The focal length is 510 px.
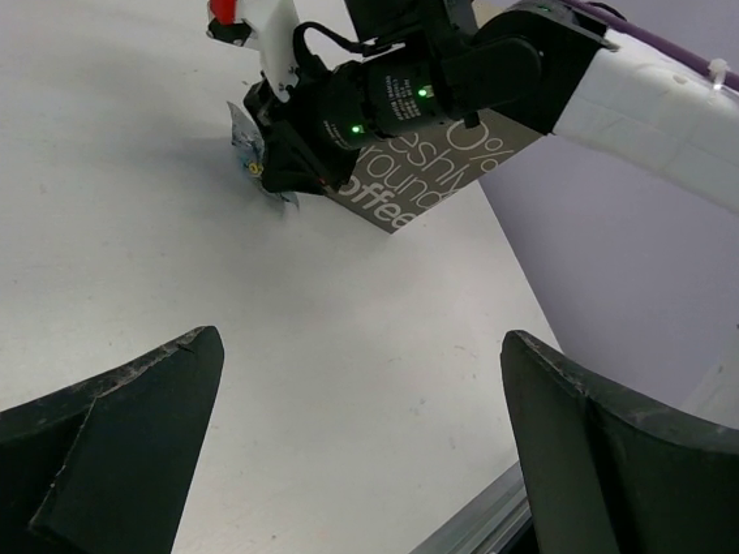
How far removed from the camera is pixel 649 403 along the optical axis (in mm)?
90

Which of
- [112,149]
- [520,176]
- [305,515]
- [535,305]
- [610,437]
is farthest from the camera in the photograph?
[520,176]

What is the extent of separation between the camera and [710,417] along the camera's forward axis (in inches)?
14.52

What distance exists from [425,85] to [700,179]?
171mm

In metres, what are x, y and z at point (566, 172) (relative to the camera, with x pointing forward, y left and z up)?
(0.772, -0.299, 0.158)

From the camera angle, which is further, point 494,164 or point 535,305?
point 535,305

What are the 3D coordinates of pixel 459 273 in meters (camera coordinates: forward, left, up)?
(0.657, -0.116, 0.005)

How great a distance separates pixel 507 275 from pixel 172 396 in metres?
0.668

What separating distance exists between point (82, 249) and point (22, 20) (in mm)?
199

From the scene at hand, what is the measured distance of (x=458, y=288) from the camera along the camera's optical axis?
639mm

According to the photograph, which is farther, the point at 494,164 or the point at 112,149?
the point at 494,164

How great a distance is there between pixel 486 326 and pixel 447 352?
0.321ft

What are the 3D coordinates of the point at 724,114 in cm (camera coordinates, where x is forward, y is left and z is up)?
(27.0, -19.1, 8.8)

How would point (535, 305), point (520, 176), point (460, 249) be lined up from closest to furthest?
point (460, 249) < point (535, 305) < point (520, 176)

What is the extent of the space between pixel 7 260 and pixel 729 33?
0.797 m

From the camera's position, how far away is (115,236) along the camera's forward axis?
0.374m

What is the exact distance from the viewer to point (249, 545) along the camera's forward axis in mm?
342

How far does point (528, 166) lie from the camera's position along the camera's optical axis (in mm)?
809

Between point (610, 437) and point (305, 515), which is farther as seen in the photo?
point (305, 515)

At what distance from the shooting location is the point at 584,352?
31.13 inches

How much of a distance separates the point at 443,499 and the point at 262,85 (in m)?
0.390

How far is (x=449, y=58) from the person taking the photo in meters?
0.307

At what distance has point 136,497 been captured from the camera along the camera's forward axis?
99mm
